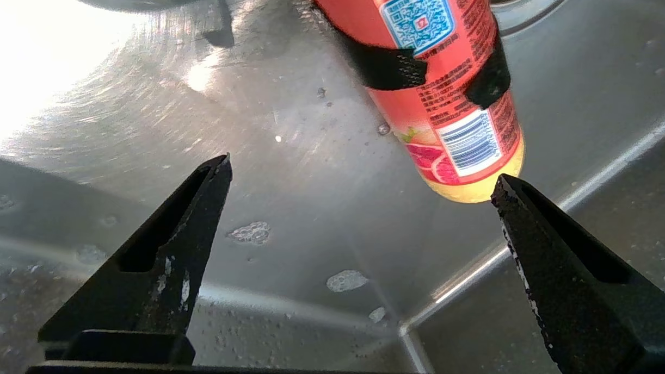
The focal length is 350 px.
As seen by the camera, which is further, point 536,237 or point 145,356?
point 536,237

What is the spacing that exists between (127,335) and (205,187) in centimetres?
4.8

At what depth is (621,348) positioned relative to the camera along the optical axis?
0.219ft

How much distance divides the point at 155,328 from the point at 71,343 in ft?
0.049

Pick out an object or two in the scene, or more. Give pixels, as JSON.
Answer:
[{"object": "detergent bottle", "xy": [444, 94]}]

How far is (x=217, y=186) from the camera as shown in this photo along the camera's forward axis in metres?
0.110

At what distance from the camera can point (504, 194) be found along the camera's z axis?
0.369ft

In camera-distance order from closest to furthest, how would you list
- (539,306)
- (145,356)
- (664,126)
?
1. (145,356)
2. (539,306)
3. (664,126)

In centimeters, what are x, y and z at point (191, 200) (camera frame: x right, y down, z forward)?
(-3.9, 0.4, 9.8)

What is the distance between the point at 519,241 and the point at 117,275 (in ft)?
0.338

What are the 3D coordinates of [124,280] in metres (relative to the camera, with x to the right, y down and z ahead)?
(-0.042, 0.019, 0.071)

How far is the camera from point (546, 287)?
8.9 centimetres

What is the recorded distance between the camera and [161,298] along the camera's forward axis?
73 mm

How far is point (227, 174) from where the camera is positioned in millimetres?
120

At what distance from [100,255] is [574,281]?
209 mm

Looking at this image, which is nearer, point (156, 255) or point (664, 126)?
point (156, 255)

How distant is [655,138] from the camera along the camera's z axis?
0.897 feet

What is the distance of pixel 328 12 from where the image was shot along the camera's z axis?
0.114 m
